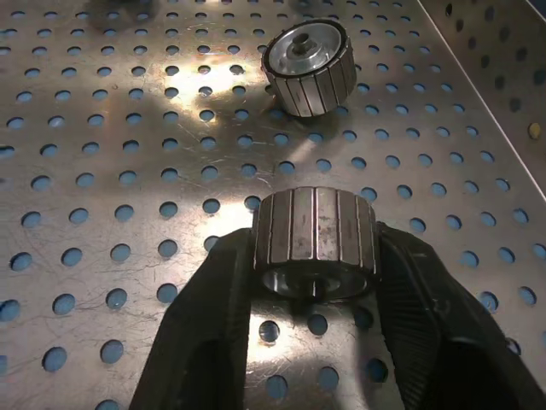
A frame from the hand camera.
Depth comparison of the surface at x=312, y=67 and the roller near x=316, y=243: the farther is the surface at x=312, y=67.
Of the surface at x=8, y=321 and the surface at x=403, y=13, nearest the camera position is the surface at x=8, y=321.
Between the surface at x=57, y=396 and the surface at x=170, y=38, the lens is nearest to the surface at x=57, y=396.
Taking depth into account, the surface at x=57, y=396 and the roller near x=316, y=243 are 8 cm apart.
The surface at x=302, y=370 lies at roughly 10 cm from the camera.
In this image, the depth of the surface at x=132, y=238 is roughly 12 cm.
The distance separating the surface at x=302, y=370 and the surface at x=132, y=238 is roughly 7 cm.
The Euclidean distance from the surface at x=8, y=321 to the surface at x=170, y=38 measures 15 cm.
